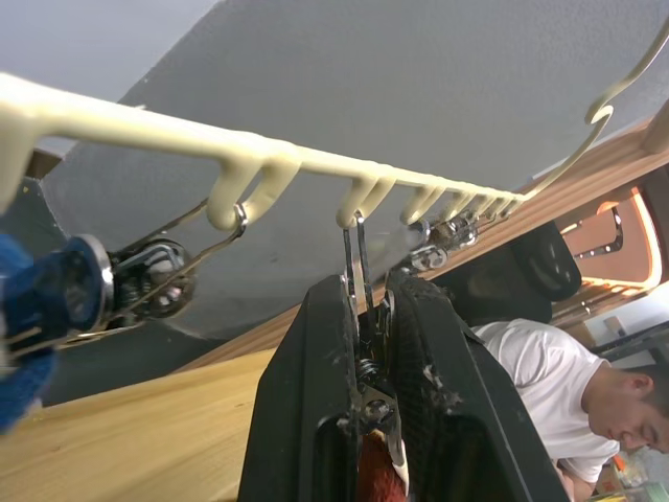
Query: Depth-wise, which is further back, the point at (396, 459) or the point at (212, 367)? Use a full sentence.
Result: Checking the point at (396, 459) against the point at (212, 367), the farther from the camera turns out to be the point at (212, 367).
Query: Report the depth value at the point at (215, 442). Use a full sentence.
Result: In this image, the depth of the point at (215, 442) is roughly 337 mm.
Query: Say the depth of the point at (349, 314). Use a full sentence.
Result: Along the camera's viewing axis, the point at (349, 314) is 78 mm out.
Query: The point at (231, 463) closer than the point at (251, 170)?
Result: nope
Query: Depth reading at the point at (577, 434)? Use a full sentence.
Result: From where the picture was taken, the point at (577, 434) is about 1034 mm away.
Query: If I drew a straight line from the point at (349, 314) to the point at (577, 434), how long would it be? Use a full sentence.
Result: The point at (349, 314) and the point at (577, 434) sit about 1239 mm from each other.
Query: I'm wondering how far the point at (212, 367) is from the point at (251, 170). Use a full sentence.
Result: distance from the point at (251, 170) to the point at (212, 367) is roughly 332 mm
